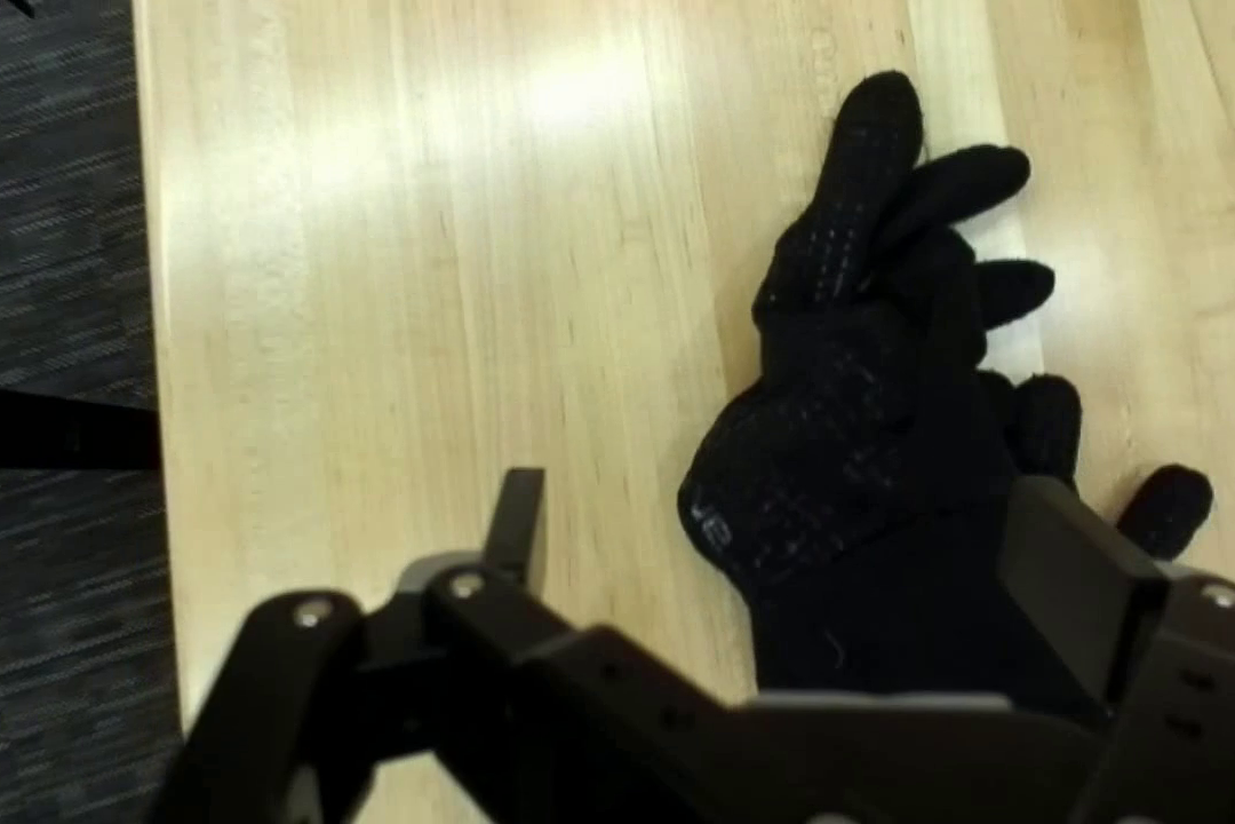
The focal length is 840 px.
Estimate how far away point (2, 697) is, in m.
1.192
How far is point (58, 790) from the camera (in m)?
1.186
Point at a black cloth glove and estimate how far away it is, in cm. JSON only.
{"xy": [859, 459], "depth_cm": 21.8}
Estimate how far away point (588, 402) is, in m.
0.273
